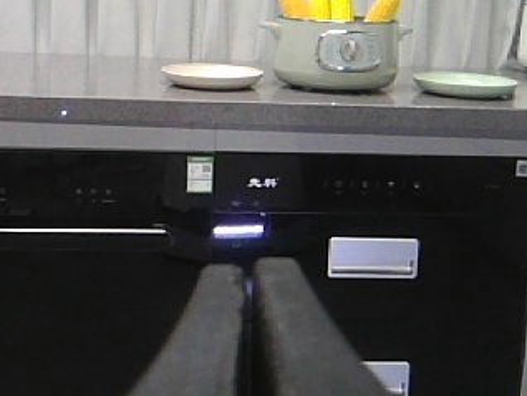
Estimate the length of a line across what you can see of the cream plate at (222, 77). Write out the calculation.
Real span ~ 18.1 cm
Edge pixels: (164, 77), (262, 77)
Apparent span = 262 - 164 = 98 px
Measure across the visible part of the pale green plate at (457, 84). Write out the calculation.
Real span ~ 18.1 cm
Edge pixels: (414, 81), (513, 89)
Apparent span = sqrt((513 - 414)**2 + (89 - 81)**2) = 99 px
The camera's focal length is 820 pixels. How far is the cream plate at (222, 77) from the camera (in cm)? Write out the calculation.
Distance from the camera = focal length * real span / apparent span = 820 * 18.1 / 98 = 151.4 cm
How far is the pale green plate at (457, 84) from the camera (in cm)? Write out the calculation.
Distance from the camera = focal length * real span / apparent span = 820 * 18.1 / 99 = 149.9 cm
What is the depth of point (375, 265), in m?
1.48
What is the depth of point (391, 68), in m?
1.54
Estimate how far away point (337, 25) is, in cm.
148.3
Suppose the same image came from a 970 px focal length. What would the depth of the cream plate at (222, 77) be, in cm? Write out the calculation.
Distance from the camera = focal length * real span / apparent span = 970 * 18.1 / 98 = 179.2 cm
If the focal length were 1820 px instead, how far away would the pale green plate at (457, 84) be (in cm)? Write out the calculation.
Distance from the camera = focal length * real span / apparent span = 1820 * 18.1 / 99 = 332.7 cm
